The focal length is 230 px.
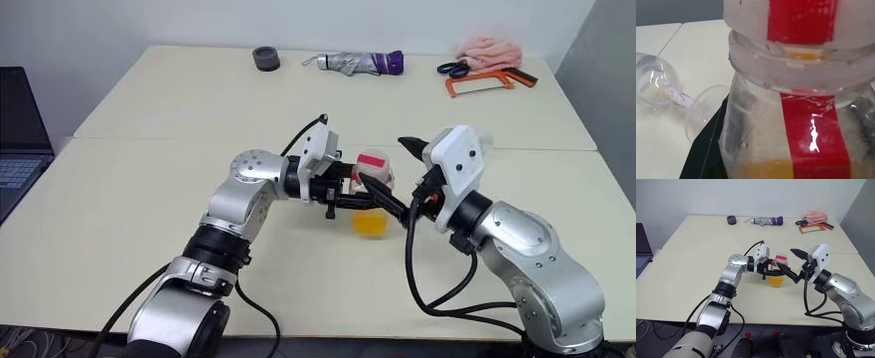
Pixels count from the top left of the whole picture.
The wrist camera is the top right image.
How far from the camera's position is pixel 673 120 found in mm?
295

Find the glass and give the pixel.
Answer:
[660,88]

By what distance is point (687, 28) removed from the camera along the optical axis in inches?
21.18

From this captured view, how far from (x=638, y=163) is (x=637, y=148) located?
0.072 feet

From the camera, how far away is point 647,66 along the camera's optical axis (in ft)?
0.964

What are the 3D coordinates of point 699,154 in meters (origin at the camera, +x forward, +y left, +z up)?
(0.065, 0.015, -0.018)

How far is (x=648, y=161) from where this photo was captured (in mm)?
256

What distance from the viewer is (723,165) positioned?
64 millimetres

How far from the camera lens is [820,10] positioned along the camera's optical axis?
0.189 ft

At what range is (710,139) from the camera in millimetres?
68

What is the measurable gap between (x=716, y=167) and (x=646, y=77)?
0.859 ft

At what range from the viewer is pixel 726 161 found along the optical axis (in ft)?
0.214

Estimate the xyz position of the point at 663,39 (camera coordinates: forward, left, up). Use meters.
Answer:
(0.505, 0.203, 0.111)
